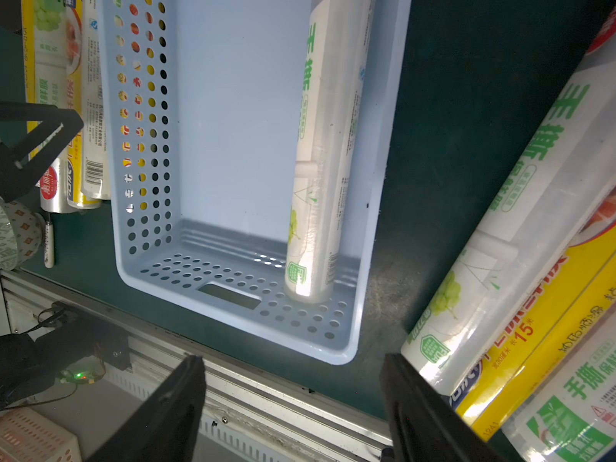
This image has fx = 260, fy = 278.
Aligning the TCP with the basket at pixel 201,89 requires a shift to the left.
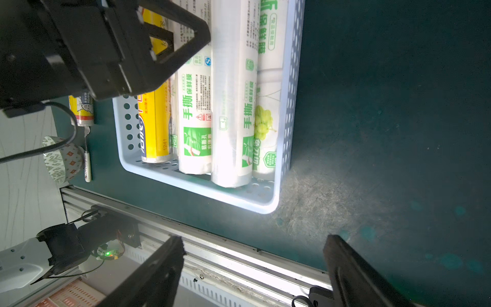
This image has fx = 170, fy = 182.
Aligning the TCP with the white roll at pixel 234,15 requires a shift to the left.
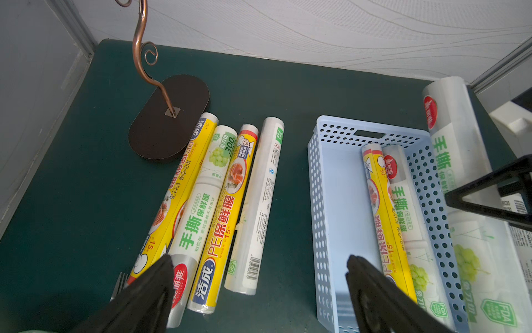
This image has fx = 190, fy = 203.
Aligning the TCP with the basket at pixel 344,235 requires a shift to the right.
